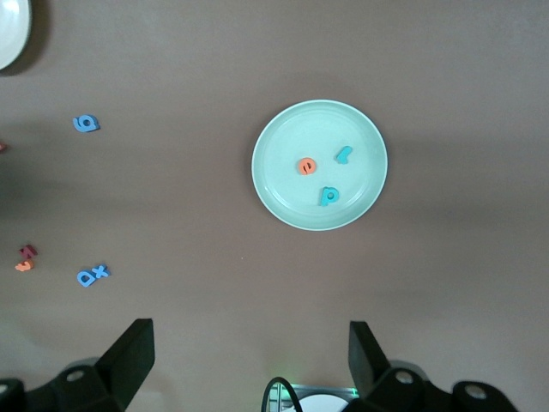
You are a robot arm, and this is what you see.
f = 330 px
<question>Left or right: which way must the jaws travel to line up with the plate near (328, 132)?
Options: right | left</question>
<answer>right</answer>
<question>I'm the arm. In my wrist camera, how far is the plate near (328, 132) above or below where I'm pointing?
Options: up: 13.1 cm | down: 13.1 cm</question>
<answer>up: 13.1 cm</answer>
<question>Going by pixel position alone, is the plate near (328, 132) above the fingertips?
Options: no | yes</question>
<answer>yes</answer>
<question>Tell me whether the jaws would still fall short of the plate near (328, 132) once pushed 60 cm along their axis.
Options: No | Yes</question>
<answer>No</answer>
